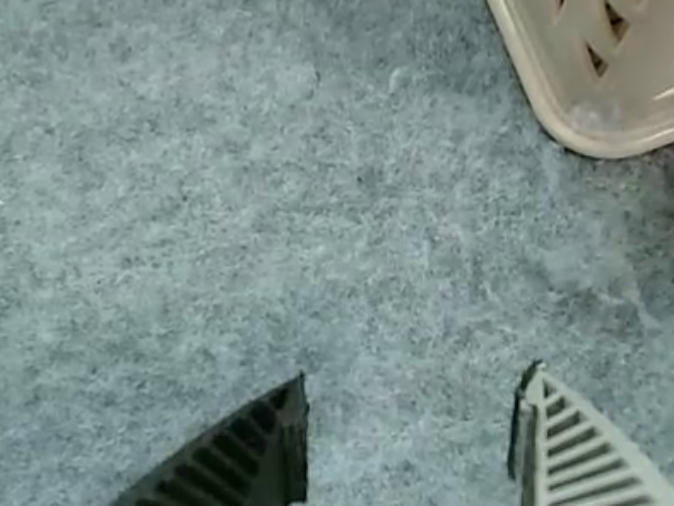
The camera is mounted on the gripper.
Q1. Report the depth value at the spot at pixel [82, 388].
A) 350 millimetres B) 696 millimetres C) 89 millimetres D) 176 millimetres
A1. D)

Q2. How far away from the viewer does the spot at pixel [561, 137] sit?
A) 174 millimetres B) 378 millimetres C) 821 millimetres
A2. A)

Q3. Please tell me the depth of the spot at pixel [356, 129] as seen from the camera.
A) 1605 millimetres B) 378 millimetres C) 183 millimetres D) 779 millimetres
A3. C)

